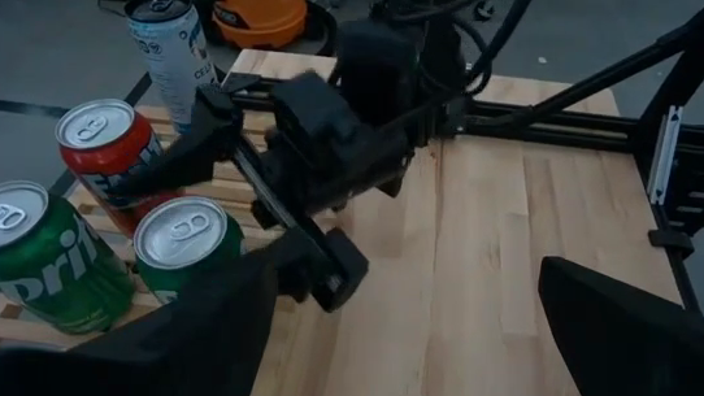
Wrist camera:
### If this photo is mirrored horizontally, which side of the slim can seen at (165, 27) will the green aluminium soda can seen at (35, 252) be on, left or right?
Right.

### If the slim can seen at (165, 27) were turned to face away from the green aluminium soda can seen at (35, 252), which way would it face in the image, right or left?
Right.

### If a horizontal line swept down the image from its top edge, which would it touch first, the green aluminium soda can seen at (35, 252) or the slim can seen at (165, 27)?
The slim can.

